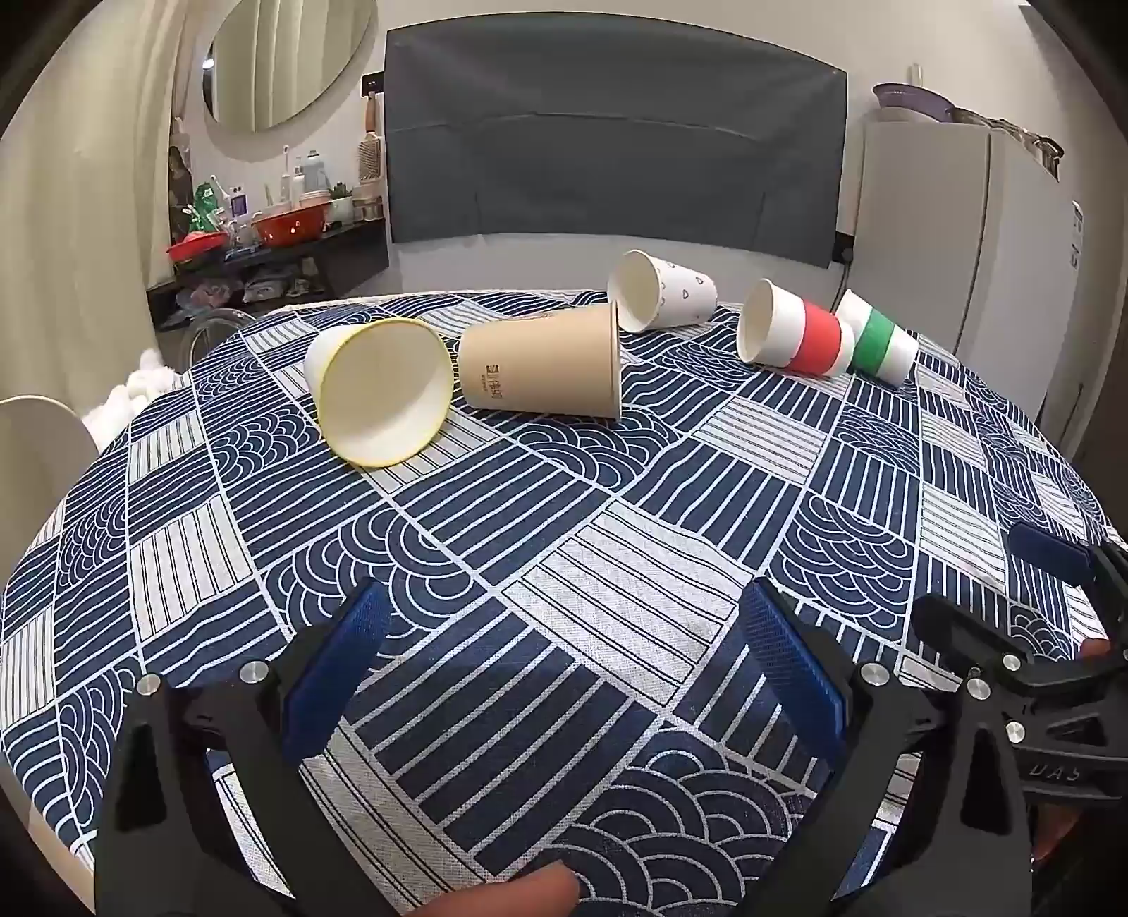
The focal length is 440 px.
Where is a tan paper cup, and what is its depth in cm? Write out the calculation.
Position in the image: (554, 361)
Opposite edges: (539, 315), (539, 412)
Apparent size = 412 − 315 = 97 px
True size ≈ 5.2 cm
Distance = focal length × true size ÷ apparent size = 440 × 5.2 ÷ 97 = 23.6 cm
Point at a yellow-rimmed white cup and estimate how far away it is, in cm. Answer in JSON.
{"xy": [381, 380], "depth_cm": 20.5}
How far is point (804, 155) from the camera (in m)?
0.77
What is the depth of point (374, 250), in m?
0.89
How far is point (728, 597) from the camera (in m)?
0.15
